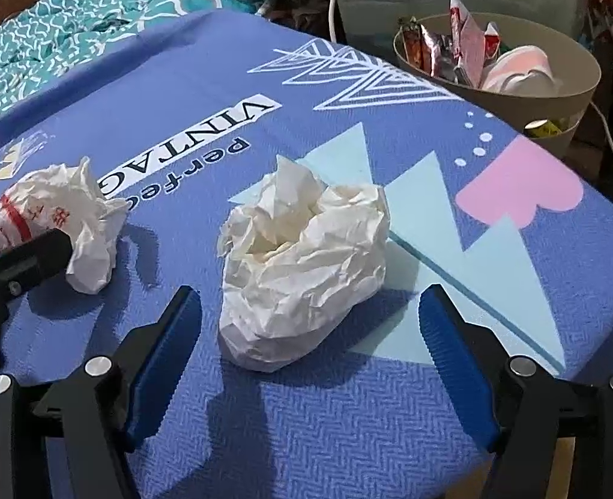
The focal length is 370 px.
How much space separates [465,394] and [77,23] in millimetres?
1653

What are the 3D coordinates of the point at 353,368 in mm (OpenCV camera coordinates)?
(16, 41, 121)

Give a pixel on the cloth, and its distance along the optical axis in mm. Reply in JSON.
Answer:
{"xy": [310, 448], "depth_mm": 107}

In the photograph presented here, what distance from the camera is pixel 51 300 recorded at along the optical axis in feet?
0.55

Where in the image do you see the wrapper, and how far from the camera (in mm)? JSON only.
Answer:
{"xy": [51, 213], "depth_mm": 143}

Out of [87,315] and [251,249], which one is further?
[87,315]

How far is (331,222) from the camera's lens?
116 millimetres

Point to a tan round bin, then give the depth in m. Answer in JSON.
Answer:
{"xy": [574, 81], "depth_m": 0.278}

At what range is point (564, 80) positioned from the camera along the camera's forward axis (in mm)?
295

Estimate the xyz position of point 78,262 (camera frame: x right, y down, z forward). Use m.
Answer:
(-0.103, 0.009, 0.146)

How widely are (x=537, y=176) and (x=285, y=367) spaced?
0.14m

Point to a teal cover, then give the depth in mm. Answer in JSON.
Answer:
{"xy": [57, 21], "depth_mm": 1252}

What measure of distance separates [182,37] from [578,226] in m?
0.54

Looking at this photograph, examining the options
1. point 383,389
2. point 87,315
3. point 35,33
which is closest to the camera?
point 383,389

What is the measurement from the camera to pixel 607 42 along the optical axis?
25.65 inches

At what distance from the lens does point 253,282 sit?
0.370ft

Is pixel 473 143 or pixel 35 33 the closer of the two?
pixel 473 143

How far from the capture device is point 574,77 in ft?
0.91

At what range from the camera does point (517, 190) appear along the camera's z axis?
15.1 cm

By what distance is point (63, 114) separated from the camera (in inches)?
15.74

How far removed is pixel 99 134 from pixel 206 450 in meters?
0.30
